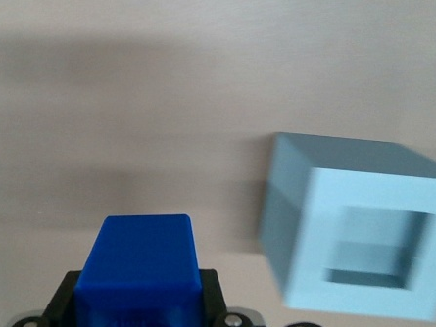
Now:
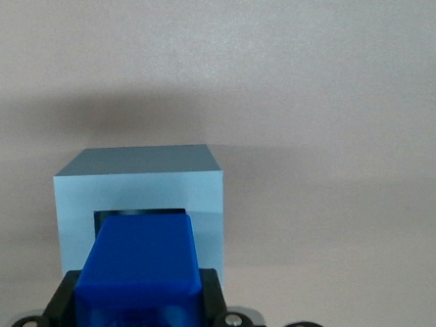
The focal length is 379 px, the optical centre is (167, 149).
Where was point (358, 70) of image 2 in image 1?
out of view
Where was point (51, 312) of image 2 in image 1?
on the gripper
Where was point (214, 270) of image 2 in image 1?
on the gripper
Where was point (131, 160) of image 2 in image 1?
[355, 154]
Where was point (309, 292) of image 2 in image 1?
out of view
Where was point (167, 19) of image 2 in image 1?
[392, 13]
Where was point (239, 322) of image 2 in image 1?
on the gripper
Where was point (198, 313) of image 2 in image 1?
on the gripper
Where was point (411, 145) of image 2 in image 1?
out of view
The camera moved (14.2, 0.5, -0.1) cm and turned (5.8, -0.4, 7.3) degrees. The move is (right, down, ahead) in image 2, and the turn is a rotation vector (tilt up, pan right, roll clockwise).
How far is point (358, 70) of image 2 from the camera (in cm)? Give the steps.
In image 1: out of view, so can't triangulate
Estimated depth ≈ 26.6 cm
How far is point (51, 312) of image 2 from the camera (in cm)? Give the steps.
In image 1: it moves with the camera, so can't triangulate
Estimated depth ≈ 11.6 cm
